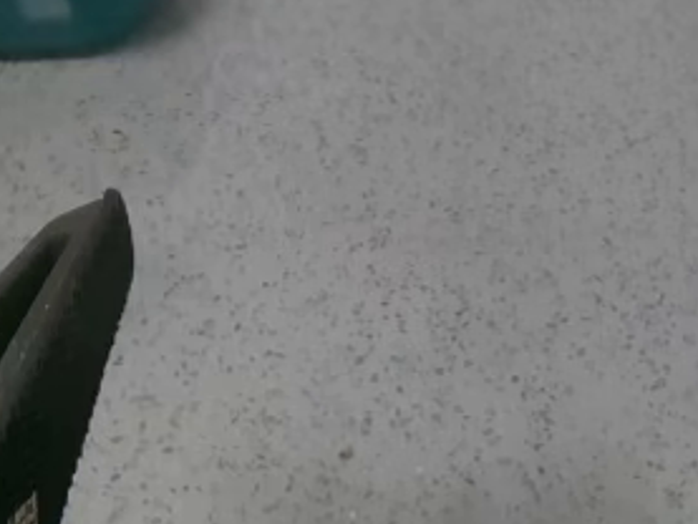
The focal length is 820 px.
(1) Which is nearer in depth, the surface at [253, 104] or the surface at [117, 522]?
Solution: surface at [117, 522]
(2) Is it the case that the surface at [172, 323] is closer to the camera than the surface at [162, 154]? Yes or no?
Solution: yes
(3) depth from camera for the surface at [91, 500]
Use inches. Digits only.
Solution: 10.5
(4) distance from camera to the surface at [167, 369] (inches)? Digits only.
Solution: 12.0
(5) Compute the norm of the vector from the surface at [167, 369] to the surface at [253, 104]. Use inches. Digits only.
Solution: 6.5
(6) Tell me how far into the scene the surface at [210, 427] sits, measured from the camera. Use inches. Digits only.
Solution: 11.3
